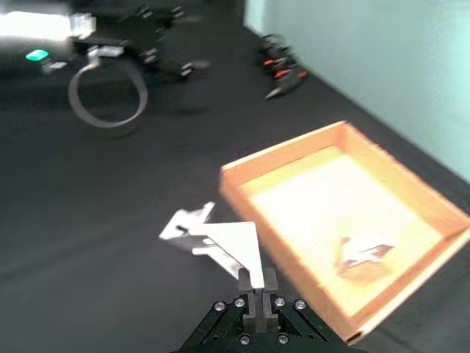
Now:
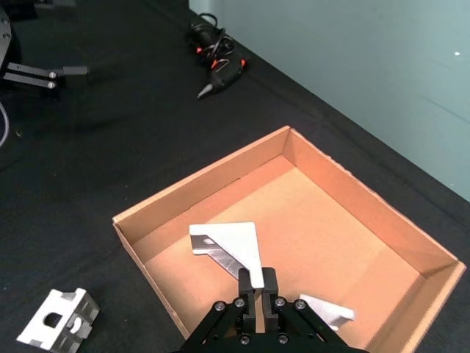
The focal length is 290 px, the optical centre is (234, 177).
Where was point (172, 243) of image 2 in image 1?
[257, 194]
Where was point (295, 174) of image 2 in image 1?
[346, 159]
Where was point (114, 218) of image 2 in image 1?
[222, 167]
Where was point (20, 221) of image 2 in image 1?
[149, 167]
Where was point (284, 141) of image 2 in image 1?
[338, 133]
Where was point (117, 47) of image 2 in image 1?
[200, 55]
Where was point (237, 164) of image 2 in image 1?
[304, 145]
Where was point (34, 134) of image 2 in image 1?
[150, 111]
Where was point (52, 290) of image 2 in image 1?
[179, 210]
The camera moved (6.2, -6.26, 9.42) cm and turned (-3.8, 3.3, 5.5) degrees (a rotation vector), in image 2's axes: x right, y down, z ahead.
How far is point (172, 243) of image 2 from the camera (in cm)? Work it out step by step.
In image 1: (257, 194)
Lens distortion: small
Corrected for the turn = (257, 194) rotated by (3.8, -3.3, -5.5) degrees = (241, 173)
Shift in y = 173 - 243 = -70 px
Pixels from centre = 173 - 177 = -4 px
Depth = (focal length * move down - pixels from centre * move ahead) / shift = (290 * (-6.26) - (-4) * 9.42) / (-70) = (-1815.4 - (-37.68)) / (-70) = -1777.72 / (-70) = 25.4 cm
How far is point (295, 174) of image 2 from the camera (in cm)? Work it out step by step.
In image 1: (346, 159)
Lens distortion: small
Corrected for the turn = (346, 159) rotated by (3.8, -3.3, -5.5) degrees = (325, 130)
Shift in y = 130 - 174 = -44 px
Pixels from centre = 130 - 177 = -47 px
Depth = (focal length * move down - pixels from centre * move ahead) / shift = (290 * (-6.26) - (-47) * 9.42) / (-44) = (-1815.4 - (-442.74)) / (-44) = -1372.66 / (-44) = 31.2 cm
